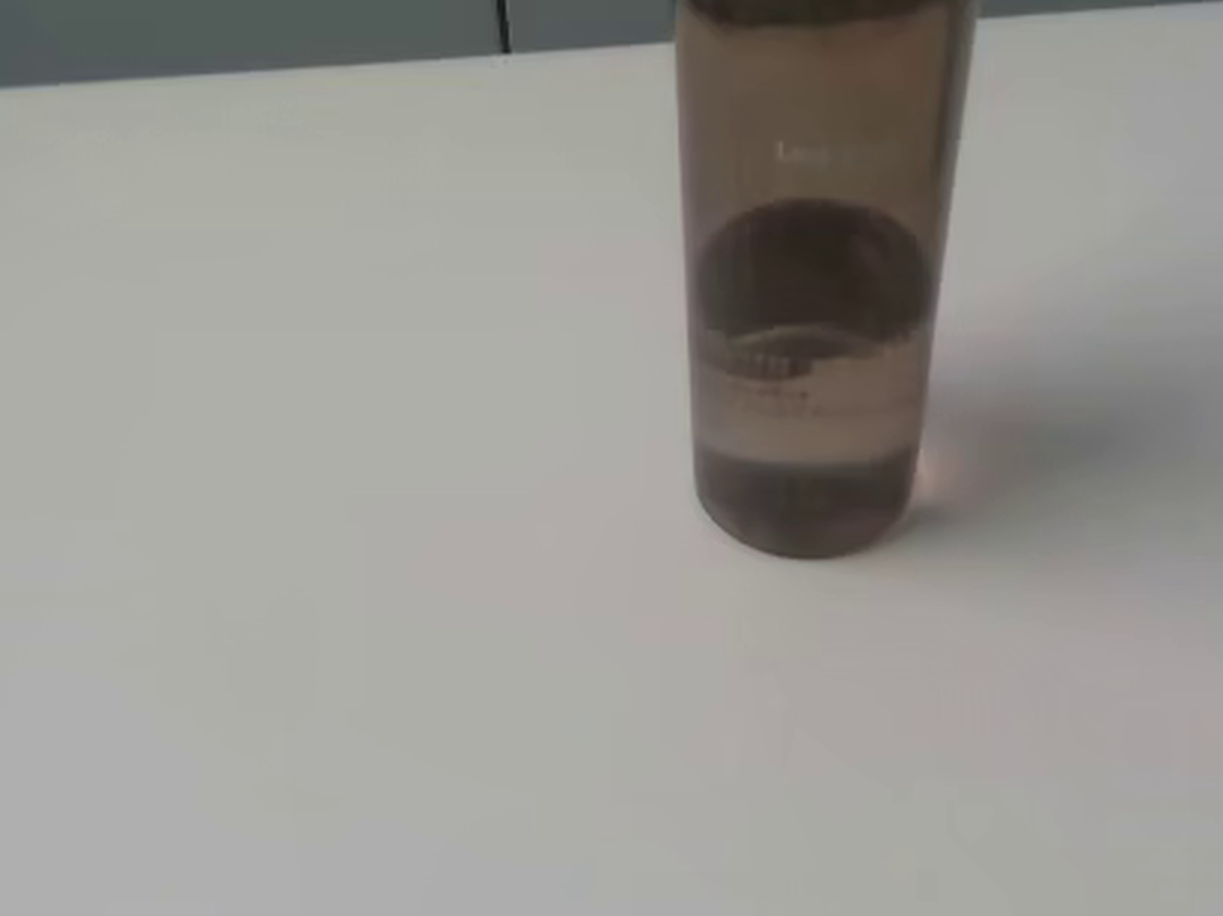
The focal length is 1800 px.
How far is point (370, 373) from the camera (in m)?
0.546
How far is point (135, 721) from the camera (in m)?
0.466
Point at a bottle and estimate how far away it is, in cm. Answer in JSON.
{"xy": [822, 60], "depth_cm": 37.7}
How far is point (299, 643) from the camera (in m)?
0.479
